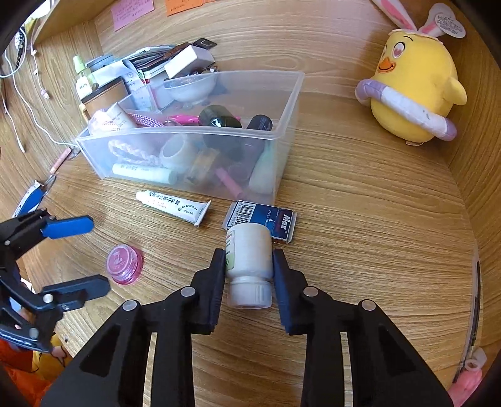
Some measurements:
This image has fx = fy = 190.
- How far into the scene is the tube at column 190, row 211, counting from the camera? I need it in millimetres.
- 155 millimetres
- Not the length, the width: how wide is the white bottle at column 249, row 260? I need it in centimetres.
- 2.6 centimetres
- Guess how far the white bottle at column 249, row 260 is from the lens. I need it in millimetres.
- 103 millimetres
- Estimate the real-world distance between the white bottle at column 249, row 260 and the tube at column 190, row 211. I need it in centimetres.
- 7.5 centimetres
